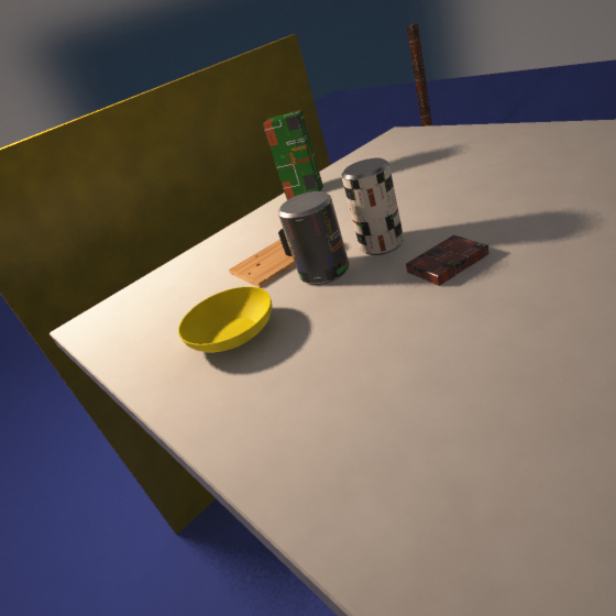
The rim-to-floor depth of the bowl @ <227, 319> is 31 mm.
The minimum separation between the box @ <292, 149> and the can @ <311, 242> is 286 mm.
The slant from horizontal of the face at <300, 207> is 1 degree.
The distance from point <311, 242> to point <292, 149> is 369 mm.
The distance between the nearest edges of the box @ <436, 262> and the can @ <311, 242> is 87 mm.
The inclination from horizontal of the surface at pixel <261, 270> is 0 degrees.
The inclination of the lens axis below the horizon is 31 degrees.
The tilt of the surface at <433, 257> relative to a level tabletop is 0 degrees.
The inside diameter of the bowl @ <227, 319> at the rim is 121 mm.
